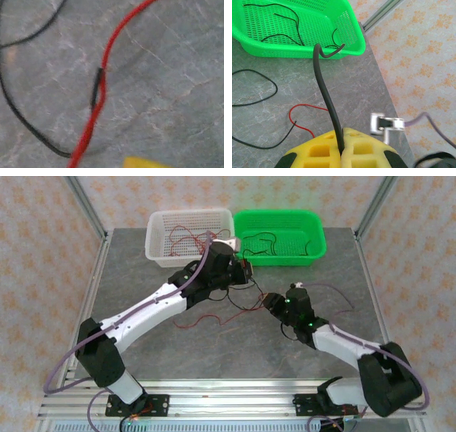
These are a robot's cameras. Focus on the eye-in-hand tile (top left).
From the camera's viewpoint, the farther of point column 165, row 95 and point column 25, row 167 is point column 25, row 167.
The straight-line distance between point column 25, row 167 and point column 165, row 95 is 13 cm.
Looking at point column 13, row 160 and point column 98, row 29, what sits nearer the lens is point column 98, row 29.
